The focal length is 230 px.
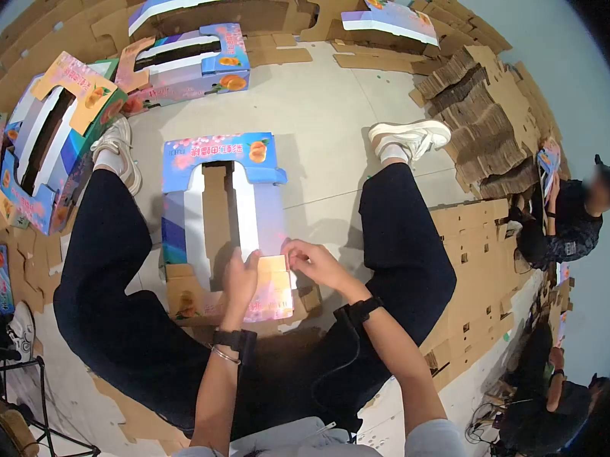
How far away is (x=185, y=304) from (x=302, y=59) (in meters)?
0.821

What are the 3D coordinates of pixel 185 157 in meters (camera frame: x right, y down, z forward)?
(-0.251, -0.151, 0.431)

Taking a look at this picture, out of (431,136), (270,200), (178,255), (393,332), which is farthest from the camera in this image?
(431,136)

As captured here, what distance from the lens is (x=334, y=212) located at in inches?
24.08

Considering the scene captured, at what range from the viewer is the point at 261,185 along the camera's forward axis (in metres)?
0.470

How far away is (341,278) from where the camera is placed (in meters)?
0.392

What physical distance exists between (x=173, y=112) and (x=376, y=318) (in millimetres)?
709

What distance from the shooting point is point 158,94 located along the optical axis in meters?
0.460

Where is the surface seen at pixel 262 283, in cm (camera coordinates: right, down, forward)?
(-8.1, 10.8, 44.2)

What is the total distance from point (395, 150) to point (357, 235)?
25.8 centimetres

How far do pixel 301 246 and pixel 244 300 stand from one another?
5.75 inches

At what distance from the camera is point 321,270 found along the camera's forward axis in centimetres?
40.3

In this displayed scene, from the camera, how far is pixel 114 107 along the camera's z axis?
0.339 meters

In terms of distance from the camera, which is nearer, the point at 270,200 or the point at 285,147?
the point at 270,200

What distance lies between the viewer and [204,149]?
0.446m

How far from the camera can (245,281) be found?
38.6 centimetres

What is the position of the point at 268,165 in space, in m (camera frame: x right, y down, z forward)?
(-0.076, -0.134, 0.475)

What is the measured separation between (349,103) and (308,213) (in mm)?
407

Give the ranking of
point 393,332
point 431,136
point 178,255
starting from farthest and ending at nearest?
point 431,136, point 178,255, point 393,332

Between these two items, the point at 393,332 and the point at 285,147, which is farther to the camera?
the point at 285,147

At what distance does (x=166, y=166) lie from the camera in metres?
0.420

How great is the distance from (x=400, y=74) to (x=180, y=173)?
0.948 m

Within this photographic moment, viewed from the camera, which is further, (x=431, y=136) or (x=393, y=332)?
(x=431, y=136)
